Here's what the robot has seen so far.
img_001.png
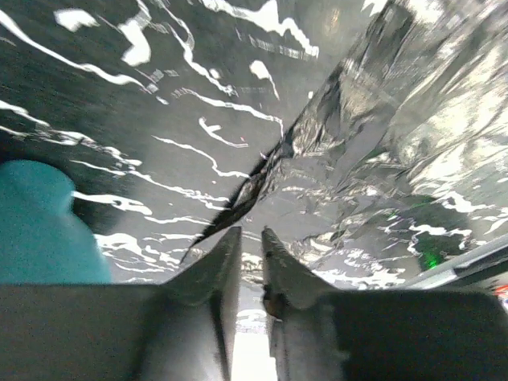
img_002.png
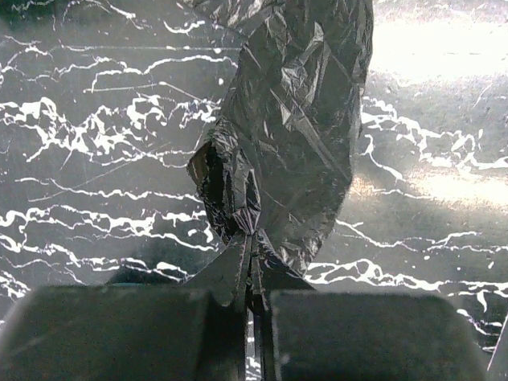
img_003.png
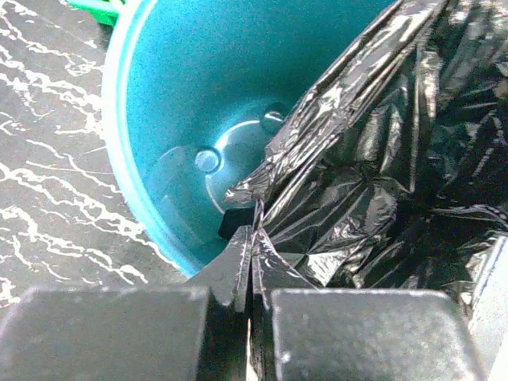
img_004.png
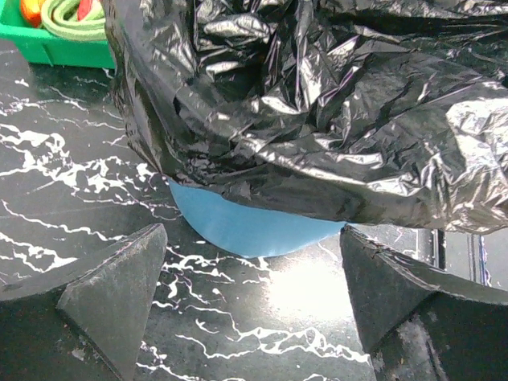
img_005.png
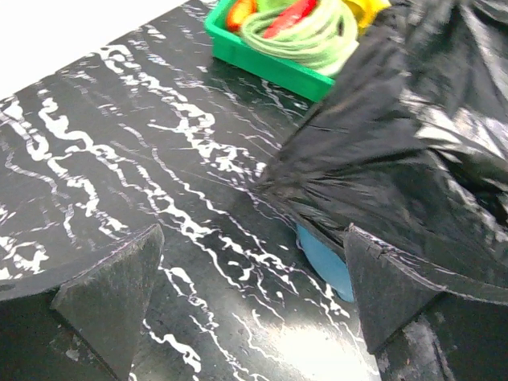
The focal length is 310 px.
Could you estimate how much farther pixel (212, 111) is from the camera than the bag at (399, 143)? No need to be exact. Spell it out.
Three hundred sixteen millimetres.
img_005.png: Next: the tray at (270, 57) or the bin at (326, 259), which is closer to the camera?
The bin.
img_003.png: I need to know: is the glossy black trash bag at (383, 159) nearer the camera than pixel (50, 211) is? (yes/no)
Yes.
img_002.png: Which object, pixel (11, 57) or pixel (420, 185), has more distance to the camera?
Pixel (11, 57).
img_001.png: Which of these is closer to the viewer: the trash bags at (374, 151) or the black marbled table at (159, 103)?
The black marbled table.
